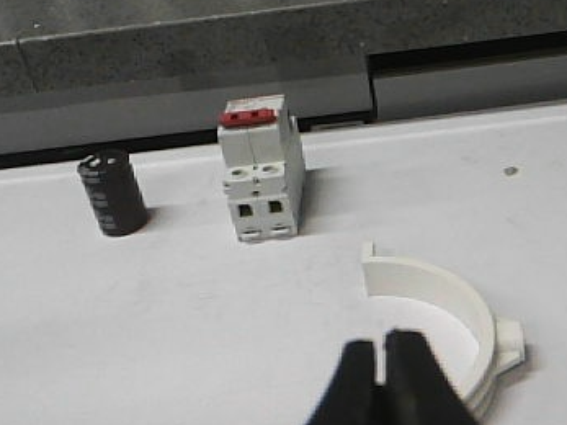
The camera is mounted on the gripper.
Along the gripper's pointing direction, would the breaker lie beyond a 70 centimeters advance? nope
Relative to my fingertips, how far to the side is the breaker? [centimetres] Measured sideways from the fingers, the position of the breaker is 7.1 centimeters left.
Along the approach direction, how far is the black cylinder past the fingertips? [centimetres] The gripper's remaining advance to be level with the black cylinder is 34.9 centimeters.
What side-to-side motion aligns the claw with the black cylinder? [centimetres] The left/right gap between the gripper fingers and the black cylinder measures 16.5 centimeters left.
